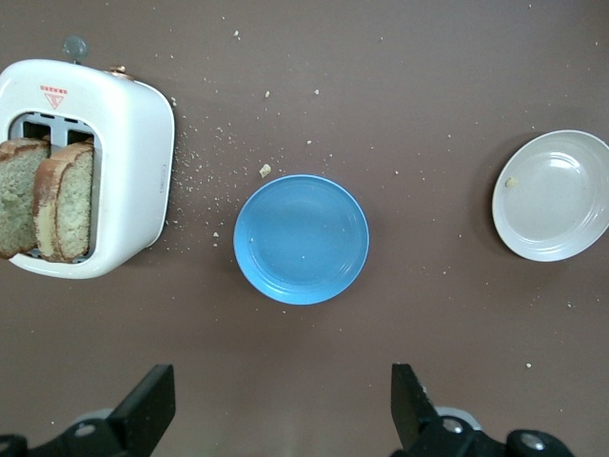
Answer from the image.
Give the slice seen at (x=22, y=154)'s location relative to the fingertip point as (x, y, z) in centimeters; axes follow the camera with x right, y down, z forward. -> (-25.4, -13.5, 17.5)
What are the coordinates, in centimeters, of the white toaster in a camera-centered frame with axes x right, y down, z forward? -> (-22.9, -12.6, 35.3)
